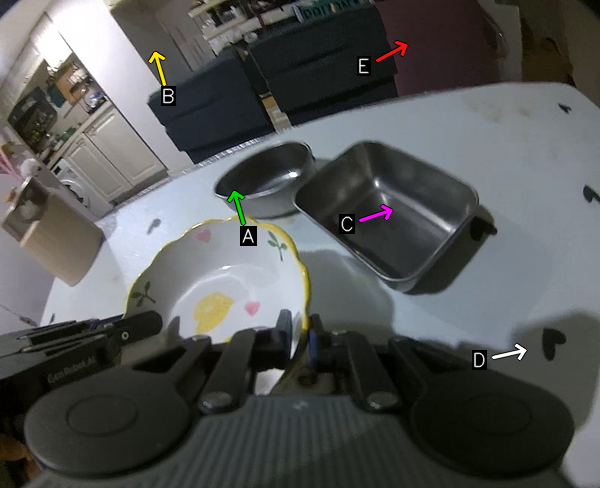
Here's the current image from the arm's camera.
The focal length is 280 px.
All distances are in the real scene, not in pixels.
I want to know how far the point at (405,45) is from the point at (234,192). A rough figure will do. 1365 mm
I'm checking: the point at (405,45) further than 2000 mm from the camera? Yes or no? no
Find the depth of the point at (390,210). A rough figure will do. 247 mm
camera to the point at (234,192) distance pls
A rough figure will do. 331 mm
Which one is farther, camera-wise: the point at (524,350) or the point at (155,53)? the point at (155,53)
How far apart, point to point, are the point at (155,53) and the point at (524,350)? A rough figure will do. 2195 mm
